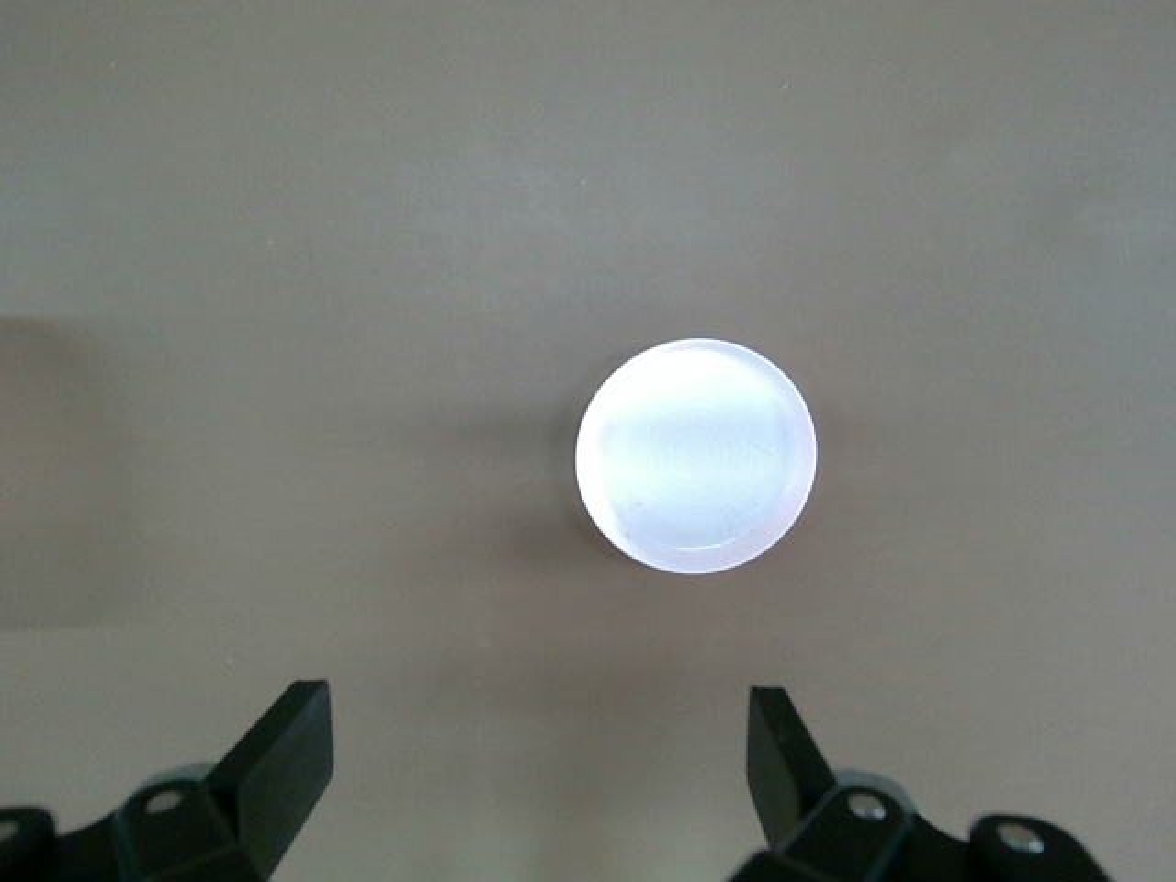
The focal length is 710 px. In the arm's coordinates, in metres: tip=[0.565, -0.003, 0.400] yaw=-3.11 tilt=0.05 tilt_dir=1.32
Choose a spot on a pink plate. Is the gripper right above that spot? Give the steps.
Pink plate: at (695, 454)
Where the gripper would land: (581, 437)
Offset right in the image ≈ 0.090 m
Offset up in the image ≈ -0.017 m
Image right, in the arm's axes = (cos(yaw), sin(yaw)) = (cos(-3.11), sin(-3.11)) = (-1.000, -0.032)
Image up, in the arm's axes = (-sin(yaw), cos(yaw)) = (0.032, -1.000)
Move = offset right · image right + offset up · image up = 0.090 · (-1.000, -0.032) + (-0.017) · (0.032, -1.000) = (-0.091, 0.014) m
New position = tip + move = (0.565, -0.003) + (-0.091, 0.014) = (0.474, 0.011) m
Length of the move = √((-0.091)² + 0.014²) = 0.092 m
Lined up (within 0.02 m)? 0.092 ≥ 0.02, so no
